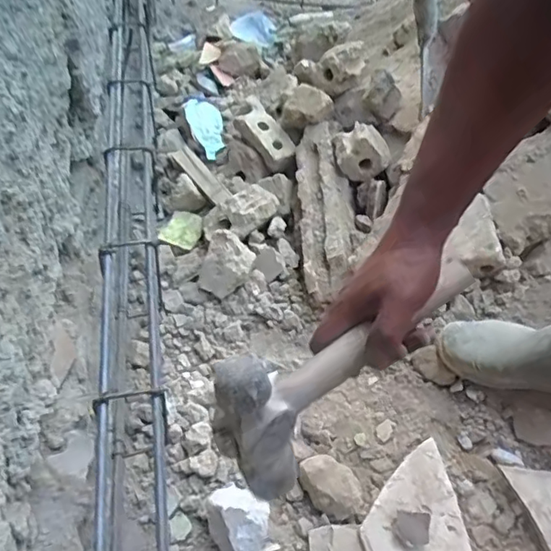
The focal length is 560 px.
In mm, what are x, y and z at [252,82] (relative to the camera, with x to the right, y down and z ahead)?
(-58, -492, 1435)

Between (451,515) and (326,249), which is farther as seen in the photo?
(326,249)

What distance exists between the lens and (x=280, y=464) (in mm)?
433

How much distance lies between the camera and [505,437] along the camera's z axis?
0.780 metres

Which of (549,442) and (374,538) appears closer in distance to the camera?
(374,538)

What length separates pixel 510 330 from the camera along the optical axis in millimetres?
810

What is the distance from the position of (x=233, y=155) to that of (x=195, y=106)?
0.240 metres

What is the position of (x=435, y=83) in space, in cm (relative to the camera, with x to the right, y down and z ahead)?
(29.2, -35.0, 103.2)

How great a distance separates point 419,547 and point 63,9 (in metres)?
0.798

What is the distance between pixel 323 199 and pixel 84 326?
529 millimetres

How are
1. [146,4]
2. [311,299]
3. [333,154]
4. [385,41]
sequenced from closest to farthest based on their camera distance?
[311,299] → [333,154] → [385,41] → [146,4]

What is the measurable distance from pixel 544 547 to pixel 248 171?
82.0 cm

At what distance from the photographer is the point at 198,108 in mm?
1331

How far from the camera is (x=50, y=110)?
0.635 meters

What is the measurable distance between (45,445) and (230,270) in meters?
0.460

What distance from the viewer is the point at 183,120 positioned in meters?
1.294

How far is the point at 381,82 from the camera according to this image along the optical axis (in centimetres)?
110.8

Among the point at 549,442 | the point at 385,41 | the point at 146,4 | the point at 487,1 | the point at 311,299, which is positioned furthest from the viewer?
the point at 146,4

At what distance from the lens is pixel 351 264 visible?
92.7 cm

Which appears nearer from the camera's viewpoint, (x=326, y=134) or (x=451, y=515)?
(x=451, y=515)

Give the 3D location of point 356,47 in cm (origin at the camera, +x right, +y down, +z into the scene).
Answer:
(18.4, -51.5, 128.0)

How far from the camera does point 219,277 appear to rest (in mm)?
932

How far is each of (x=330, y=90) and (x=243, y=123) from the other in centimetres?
20.0
